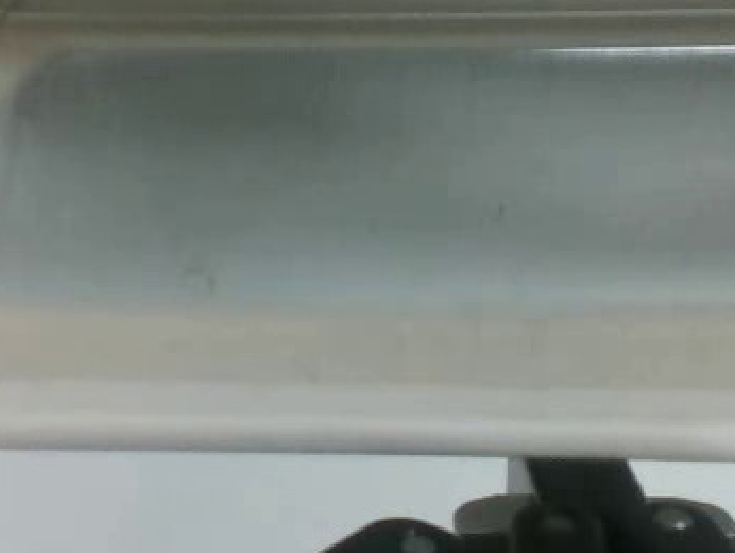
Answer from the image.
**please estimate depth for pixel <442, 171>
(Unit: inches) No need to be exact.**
16 in

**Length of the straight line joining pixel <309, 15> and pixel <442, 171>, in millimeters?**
66 mm

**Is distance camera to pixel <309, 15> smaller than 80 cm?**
yes

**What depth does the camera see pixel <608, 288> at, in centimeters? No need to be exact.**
40 cm

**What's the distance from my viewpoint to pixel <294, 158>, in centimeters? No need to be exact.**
42 cm

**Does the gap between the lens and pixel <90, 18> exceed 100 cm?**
no

